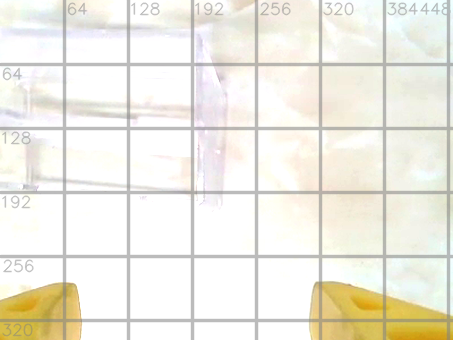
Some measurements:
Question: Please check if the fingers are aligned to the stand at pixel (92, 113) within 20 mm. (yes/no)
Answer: No

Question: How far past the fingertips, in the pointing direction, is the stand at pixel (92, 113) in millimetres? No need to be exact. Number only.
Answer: 143

